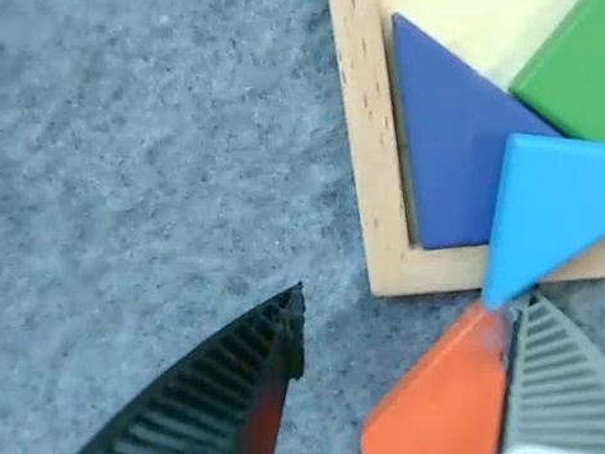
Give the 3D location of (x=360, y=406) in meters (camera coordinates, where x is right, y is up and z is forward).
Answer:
(0.014, -0.044, 0.141)

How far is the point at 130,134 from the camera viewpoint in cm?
13.5

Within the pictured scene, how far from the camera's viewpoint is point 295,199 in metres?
0.131

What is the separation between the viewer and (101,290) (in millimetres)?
147

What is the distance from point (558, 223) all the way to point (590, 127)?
19 mm

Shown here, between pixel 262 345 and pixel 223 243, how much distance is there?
3.5cm

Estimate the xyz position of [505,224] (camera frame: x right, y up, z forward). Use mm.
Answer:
(39, 0, 108)

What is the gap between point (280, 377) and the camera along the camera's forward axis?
111mm

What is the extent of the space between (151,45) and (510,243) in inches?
3.45

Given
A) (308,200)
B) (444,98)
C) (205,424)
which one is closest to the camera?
(205,424)

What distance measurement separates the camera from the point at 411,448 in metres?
0.132

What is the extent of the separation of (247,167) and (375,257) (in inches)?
1.41

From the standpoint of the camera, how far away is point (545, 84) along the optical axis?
0.345 ft

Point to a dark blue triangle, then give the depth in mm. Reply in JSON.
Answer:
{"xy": [446, 158], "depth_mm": 114}

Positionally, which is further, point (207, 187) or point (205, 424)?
point (207, 187)

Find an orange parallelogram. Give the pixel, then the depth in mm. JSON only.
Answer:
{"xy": [436, 419], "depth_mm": 129}

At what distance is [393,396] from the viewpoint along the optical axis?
0.443 ft

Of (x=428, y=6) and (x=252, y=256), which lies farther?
(x=252, y=256)

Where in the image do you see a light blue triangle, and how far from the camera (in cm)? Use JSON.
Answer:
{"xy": [573, 202], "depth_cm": 10.3}

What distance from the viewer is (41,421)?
0.161m
